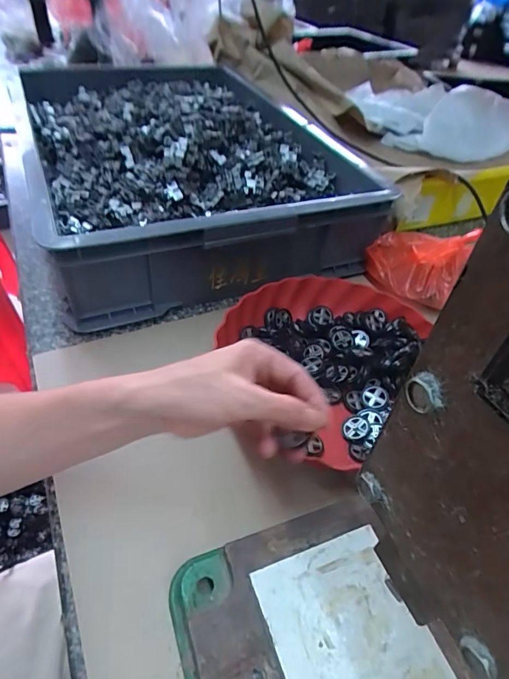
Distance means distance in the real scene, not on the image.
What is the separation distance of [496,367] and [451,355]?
0.044 ft

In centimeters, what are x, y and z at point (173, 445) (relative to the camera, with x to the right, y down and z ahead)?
(-6.8, 8.9, 36.0)

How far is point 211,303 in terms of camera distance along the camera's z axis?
1.753 feet

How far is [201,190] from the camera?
63.5cm

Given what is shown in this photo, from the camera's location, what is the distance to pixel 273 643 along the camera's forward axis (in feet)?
0.83

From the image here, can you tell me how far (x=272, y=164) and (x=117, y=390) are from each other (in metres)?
0.46

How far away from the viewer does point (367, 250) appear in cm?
57.4

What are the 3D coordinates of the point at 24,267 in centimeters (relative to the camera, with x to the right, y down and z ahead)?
(-29.6, -9.3, 54.9)

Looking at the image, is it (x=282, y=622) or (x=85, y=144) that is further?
(x=85, y=144)

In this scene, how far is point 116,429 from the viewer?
29.4 centimetres

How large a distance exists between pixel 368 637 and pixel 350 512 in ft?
0.27

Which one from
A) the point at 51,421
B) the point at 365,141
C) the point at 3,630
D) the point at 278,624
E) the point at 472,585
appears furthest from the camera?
the point at 365,141

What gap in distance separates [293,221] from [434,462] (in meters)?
0.39

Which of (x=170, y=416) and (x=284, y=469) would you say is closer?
(x=170, y=416)

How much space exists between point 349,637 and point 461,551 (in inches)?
7.02

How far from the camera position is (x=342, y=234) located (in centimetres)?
53.1

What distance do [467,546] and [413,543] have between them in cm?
2.7

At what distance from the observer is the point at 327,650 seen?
9.88 inches

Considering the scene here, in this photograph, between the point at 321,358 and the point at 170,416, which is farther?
the point at 321,358

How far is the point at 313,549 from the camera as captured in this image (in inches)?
11.42

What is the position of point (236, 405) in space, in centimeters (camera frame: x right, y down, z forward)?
(-1.1, 4.2, 27.2)

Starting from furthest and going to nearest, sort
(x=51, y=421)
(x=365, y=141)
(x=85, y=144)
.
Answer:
(x=365, y=141) > (x=85, y=144) > (x=51, y=421)

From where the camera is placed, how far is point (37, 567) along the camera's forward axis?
47.6 cm
